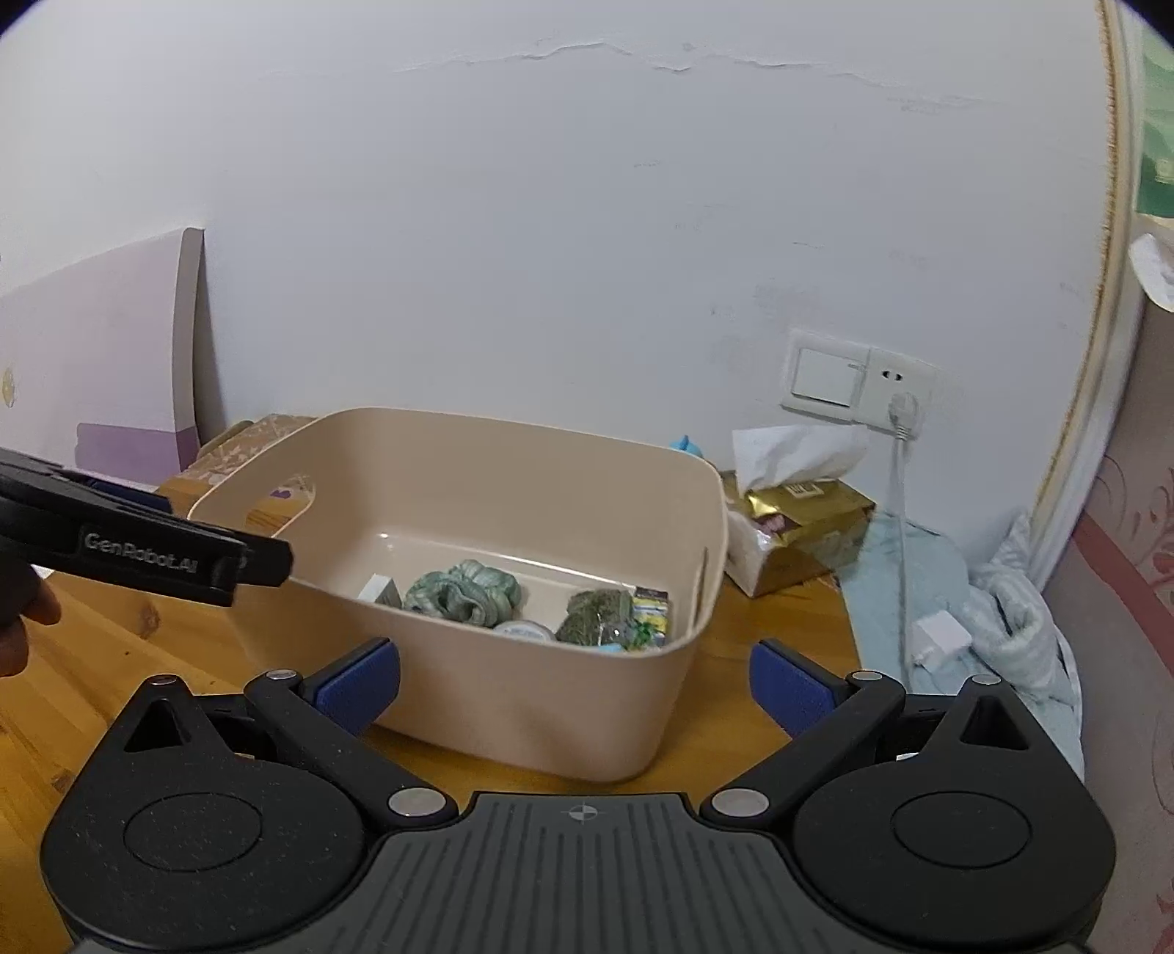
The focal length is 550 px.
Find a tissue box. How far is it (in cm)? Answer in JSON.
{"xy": [797, 531], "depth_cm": 40.1}
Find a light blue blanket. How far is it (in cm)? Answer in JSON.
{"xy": [1004, 614], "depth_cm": 45.5}
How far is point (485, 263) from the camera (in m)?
0.548
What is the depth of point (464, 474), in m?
0.411
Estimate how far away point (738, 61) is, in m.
0.385
